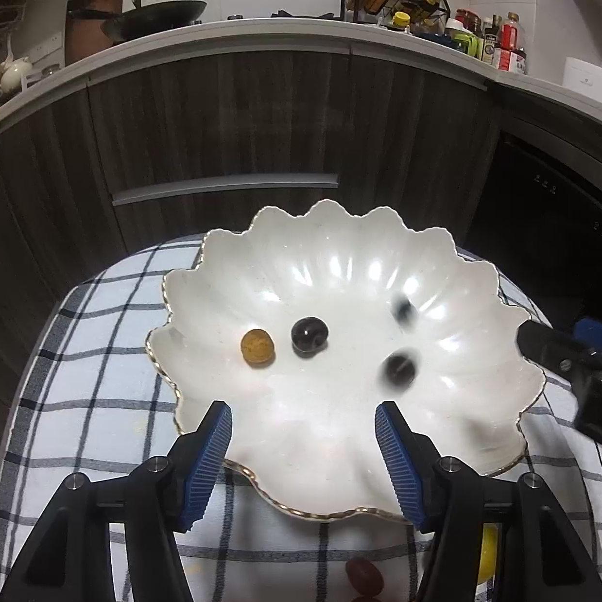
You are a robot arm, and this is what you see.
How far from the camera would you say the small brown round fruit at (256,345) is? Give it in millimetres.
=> 213 millimetres
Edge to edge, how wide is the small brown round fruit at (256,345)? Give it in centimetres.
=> 2.4 centimetres
